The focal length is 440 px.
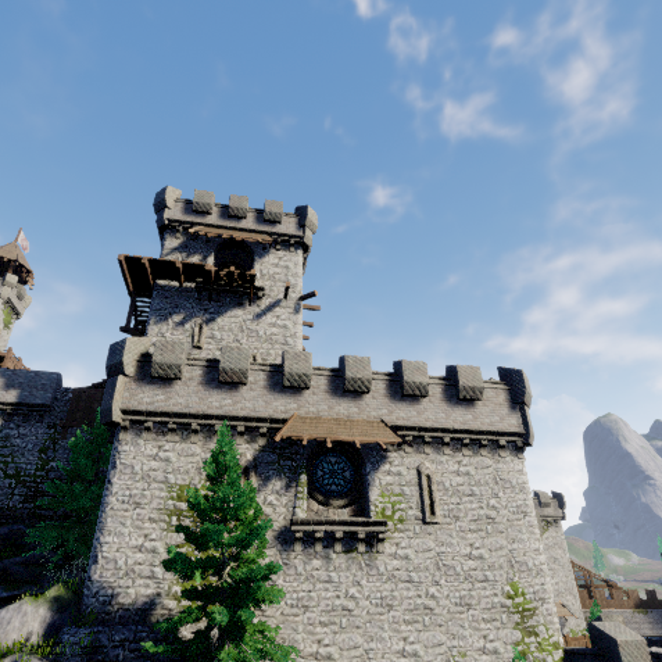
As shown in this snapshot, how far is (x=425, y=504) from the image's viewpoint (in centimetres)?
2002

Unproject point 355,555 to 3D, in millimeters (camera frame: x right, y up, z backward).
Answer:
(1042, -9608, -18384)

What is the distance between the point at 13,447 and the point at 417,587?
91.0 feet

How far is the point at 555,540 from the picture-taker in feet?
177

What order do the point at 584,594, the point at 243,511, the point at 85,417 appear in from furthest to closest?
the point at 584,594, the point at 85,417, the point at 243,511

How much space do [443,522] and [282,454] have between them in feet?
26.1

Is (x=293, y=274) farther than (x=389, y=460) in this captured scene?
Yes

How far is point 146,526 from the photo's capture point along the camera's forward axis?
17169mm

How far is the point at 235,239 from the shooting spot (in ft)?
103

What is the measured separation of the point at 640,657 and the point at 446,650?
7536 mm

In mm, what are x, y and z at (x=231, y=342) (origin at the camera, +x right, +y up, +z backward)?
(-6420, -781, -28130)

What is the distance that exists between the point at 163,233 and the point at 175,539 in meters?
22.0

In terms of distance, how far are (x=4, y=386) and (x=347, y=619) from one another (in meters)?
28.4

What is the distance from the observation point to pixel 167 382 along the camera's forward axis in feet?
65.4

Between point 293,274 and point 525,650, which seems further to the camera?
point 293,274

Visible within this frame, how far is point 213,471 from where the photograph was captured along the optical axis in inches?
595

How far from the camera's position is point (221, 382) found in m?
20.3

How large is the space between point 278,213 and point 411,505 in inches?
885

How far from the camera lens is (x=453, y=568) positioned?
62.4 feet

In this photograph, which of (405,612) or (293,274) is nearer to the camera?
(405,612)

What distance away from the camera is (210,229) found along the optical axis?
31.4 metres

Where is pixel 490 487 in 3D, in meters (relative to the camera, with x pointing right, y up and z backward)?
(7.67, -7.63, -21.30)

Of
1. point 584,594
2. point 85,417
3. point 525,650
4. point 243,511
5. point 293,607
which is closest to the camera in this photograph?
point 243,511
